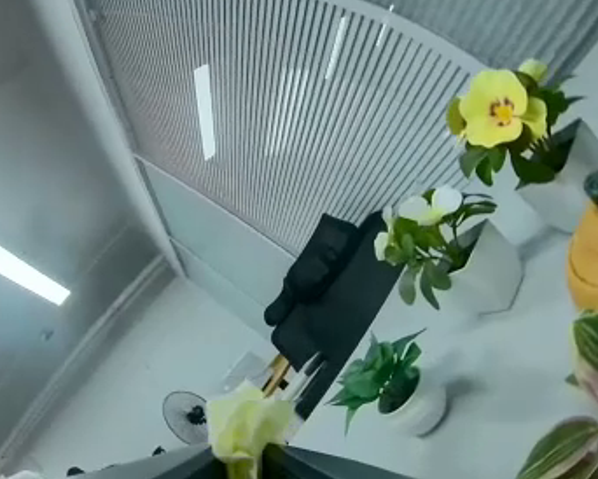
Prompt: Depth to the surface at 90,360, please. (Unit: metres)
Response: 2.64 m

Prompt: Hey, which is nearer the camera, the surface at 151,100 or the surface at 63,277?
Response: the surface at 151,100

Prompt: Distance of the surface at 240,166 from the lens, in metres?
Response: 1.19 m

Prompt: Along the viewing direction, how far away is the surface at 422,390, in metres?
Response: 0.19 m

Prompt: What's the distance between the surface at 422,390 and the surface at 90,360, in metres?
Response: 4.10 m

